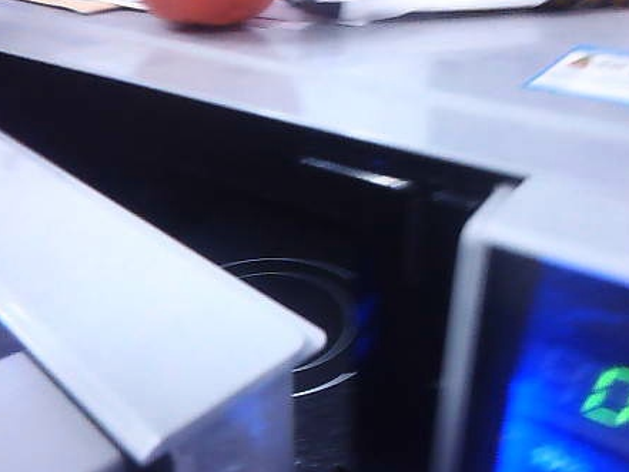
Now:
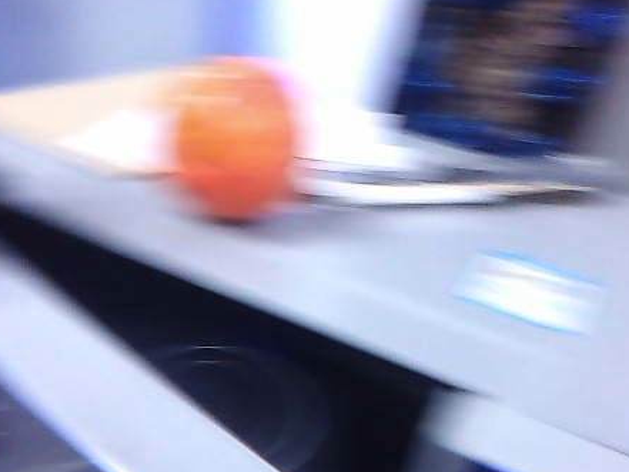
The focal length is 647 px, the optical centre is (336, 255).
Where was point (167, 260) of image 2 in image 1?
[123, 69]
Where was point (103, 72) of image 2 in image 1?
out of view
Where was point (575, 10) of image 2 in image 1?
out of view
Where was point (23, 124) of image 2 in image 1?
out of view
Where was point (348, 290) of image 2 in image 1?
[352, 84]
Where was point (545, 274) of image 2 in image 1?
out of view
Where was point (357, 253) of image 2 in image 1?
[371, 54]
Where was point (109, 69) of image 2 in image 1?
out of view
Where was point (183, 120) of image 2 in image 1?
out of view
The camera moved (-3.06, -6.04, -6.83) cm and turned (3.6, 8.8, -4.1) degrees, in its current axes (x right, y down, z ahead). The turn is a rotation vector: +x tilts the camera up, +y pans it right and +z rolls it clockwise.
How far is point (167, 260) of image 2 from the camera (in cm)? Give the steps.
In image 1: (123, 69)
Lens distortion: small
Without the rotation = (123, 69) rotated by (-3.6, -8.8, 4.1) degrees = (24, 83)
Shift in y = 83 - 260 = -177 px
Pixels from centre = 83 - 255 = -172 px
Depth = (focal length · move down - pixels from centre · move ahead) / shift = (647 · (-6.04) - (-172) · (-6.83)) / (-177) = (-3907.88 - 1174.76) / (-177) = -5082.64 / (-177) = 28.7 cm
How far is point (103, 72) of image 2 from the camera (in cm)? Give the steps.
In image 1: out of view, so can't triangulate
Depth by eye ≈ 71.9 cm
